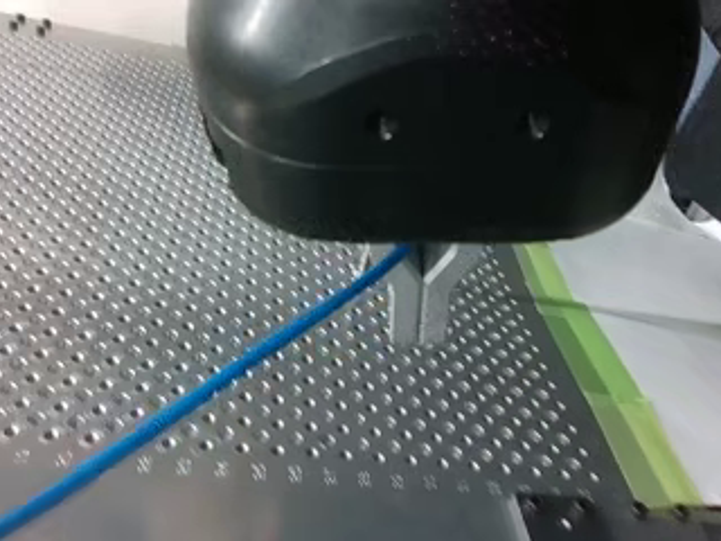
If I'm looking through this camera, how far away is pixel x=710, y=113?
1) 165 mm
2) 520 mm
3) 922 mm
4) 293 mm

3) 922 mm

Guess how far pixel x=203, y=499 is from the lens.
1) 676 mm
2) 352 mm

2) 352 mm

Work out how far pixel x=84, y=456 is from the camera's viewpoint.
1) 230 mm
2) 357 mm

2) 357 mm

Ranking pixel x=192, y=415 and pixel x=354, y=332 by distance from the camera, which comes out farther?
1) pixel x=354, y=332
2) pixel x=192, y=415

1) pixel x=354, y=332

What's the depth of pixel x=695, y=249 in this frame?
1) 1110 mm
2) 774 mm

2) 774 mm

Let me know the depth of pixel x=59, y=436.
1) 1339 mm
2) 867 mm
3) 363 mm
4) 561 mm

3) 363 mm

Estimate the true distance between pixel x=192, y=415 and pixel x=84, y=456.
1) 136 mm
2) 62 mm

2) 62 mm

